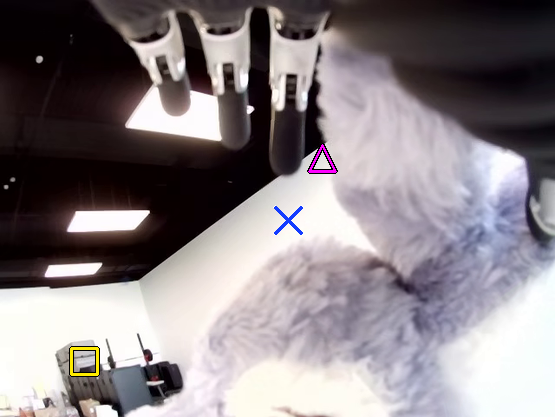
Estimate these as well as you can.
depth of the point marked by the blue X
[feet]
15.7 feet.
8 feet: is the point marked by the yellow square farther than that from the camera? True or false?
True.
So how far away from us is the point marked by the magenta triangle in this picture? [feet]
15.1 feet.
